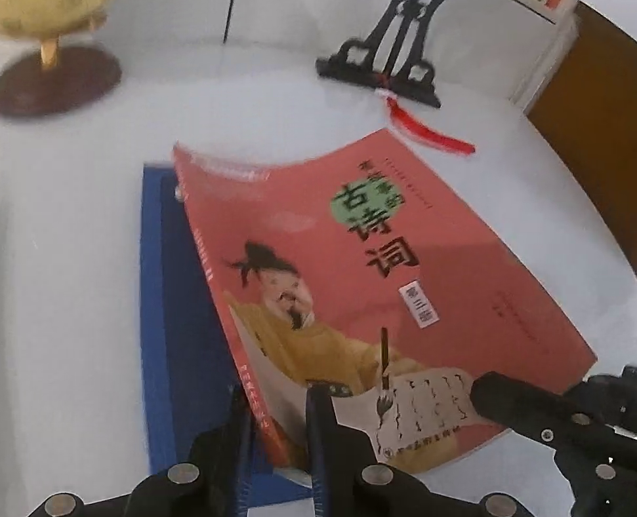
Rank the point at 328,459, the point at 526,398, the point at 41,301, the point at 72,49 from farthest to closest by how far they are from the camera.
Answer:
1. the point at 72,49
2. the point at 41,301
3. the point at 526,398
4. the point at 328,459

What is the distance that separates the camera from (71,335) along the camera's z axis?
0.180 metres

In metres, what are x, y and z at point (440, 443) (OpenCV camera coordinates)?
(0.052, 0.074, 0.148)

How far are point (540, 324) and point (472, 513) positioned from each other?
12.4 cm

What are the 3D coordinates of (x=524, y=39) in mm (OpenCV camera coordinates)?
(331, -350, 510)

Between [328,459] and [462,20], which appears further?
[462,20]

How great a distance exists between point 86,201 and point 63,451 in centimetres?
16.2

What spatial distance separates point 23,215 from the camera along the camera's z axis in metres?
0.213

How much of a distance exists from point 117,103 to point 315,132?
18.1 cm

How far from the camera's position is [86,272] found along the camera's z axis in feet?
0.670

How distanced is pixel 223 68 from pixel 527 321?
374 mm

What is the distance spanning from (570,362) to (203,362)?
17.5 cm

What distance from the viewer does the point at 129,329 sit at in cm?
19.3

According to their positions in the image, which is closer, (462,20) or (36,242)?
(36,242)

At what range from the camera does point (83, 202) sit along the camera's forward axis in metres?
0.233

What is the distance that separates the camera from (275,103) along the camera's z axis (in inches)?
14.39

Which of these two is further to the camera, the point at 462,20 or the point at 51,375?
the point at 462,20

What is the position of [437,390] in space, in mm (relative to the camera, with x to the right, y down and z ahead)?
(53, 56, 164)

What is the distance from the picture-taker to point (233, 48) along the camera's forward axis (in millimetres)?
426

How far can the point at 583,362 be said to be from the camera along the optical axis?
0.147m

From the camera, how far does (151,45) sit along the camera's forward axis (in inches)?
15.37

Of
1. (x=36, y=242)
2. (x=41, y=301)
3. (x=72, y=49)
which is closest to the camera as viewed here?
(x=41, y=301)
